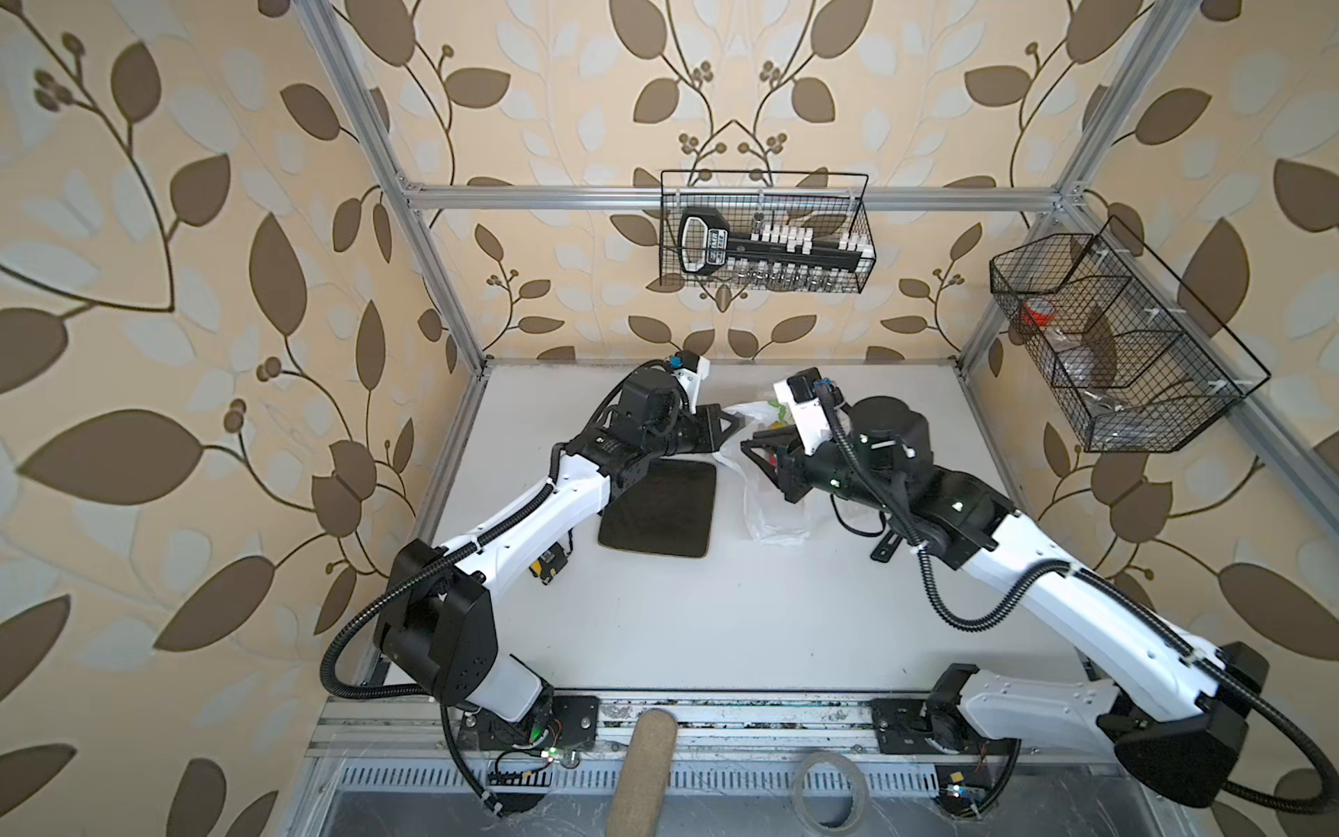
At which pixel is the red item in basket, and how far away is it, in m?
(1037, 311), 0.895 m
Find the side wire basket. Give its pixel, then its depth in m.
(1139, 365), 0.738 m
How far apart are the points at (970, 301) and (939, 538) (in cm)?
84.2
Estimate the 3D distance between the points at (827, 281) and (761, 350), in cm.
36.5
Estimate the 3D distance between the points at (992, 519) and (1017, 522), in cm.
2.4
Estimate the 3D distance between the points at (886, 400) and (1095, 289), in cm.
59.0
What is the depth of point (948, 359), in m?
1.262
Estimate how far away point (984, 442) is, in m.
1.084
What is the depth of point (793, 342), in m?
1.229
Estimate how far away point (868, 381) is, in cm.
124.6
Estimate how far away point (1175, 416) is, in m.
0.787
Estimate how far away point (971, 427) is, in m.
1.118
